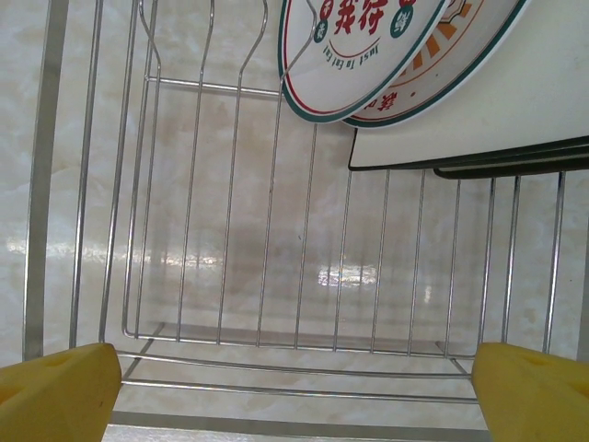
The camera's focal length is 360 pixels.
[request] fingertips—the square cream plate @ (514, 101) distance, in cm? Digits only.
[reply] 16.9
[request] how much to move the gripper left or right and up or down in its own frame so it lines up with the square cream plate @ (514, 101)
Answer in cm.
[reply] right 11.0 / up 5.0
